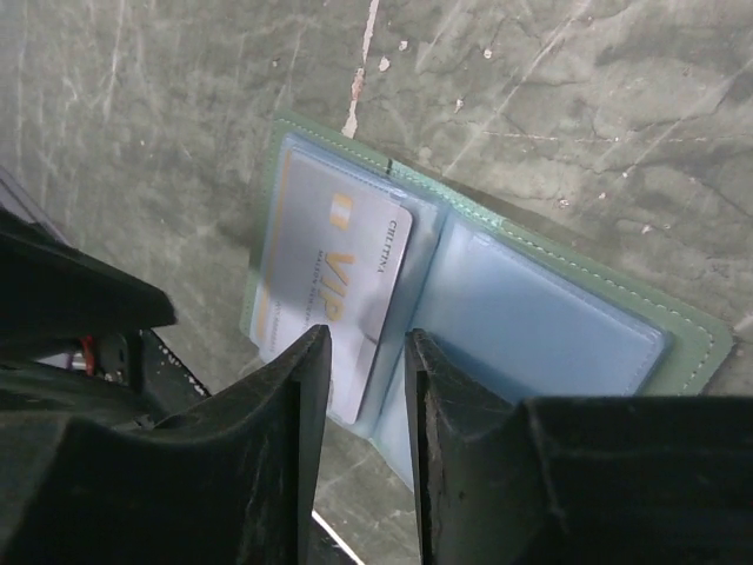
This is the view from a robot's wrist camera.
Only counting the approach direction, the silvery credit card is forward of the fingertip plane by 30 millimetres.
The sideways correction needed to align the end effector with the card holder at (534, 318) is 44 millimetres to the right.
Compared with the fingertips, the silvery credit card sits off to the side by 14 millimetres to the left.
